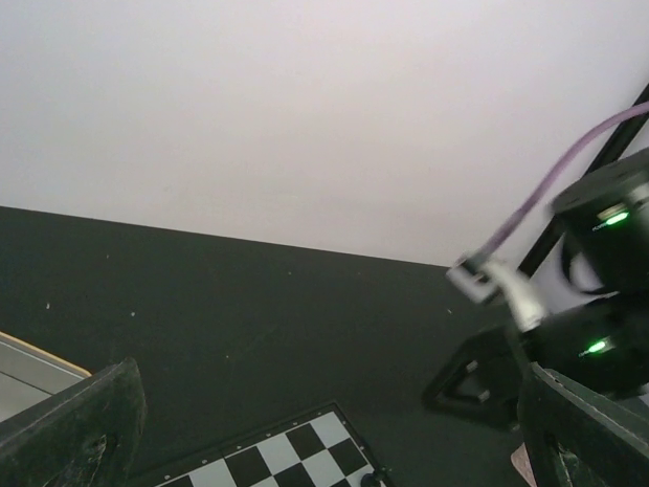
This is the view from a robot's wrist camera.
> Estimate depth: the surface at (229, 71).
Close to 56.6 cm.
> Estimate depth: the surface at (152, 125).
Close to 57.6 cm.
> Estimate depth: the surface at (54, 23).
Close to 48.4 cm.
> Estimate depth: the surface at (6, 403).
Close to 34.2 cm.
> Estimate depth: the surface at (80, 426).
Close to 7.3 cm.
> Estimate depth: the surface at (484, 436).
Close to 50.3 cm.
